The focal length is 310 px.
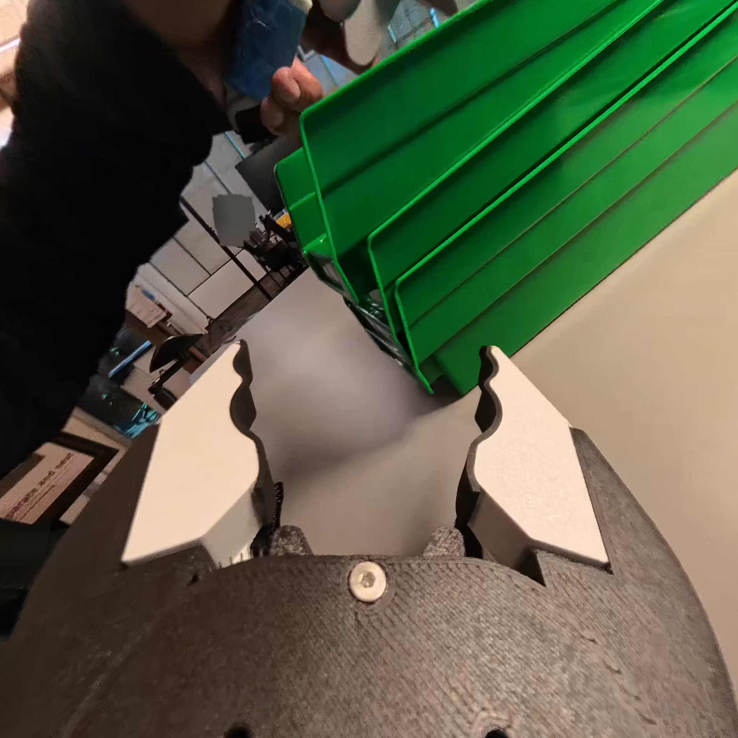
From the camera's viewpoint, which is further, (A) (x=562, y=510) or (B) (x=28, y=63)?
(B) (x=28, y=63)

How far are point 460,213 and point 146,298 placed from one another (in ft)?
9.327

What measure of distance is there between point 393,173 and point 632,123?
13.6 centimetres

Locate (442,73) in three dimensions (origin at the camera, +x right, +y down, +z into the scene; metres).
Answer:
(0.029, -0.114, 0.119)

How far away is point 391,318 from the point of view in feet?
0.520

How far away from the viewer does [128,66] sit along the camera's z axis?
6.52 inches

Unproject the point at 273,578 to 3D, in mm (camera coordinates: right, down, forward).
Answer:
(-15, 34, 50)

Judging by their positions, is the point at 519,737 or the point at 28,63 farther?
the point at 28,63

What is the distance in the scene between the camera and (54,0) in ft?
0.496

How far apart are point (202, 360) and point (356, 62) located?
3.125m

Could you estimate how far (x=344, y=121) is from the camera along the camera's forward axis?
0.114 metres

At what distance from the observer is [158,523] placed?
0.061 metres

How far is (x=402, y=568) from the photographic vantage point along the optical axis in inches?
2.06

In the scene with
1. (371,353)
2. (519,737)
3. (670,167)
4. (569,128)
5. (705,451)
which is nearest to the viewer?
(519,737)

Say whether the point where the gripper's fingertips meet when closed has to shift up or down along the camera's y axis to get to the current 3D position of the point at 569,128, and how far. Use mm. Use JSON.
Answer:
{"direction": "up", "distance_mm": 100}

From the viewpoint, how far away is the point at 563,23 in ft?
0.421

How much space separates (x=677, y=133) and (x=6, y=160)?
385 millimetres

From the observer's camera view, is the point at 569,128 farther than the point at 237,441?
Yes

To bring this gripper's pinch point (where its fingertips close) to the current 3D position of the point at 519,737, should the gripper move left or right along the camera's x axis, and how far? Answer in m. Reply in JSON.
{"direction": "right", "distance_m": 0.019}

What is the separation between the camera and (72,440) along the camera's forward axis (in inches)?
22.65

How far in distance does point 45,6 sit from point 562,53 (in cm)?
24.8

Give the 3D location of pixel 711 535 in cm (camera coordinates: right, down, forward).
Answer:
(12.0, 5.8, 10.9)

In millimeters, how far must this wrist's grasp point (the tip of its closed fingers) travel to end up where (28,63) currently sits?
227

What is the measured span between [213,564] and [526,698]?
5.6 cm

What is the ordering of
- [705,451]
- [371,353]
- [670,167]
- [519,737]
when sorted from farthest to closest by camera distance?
1. [371,353]
2. [670,167]
3. [705,451]
4. [519,737]

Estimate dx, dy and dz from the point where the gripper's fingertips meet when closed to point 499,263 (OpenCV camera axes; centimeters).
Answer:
(7.2, -4.2, 1.4)

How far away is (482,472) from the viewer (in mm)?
74
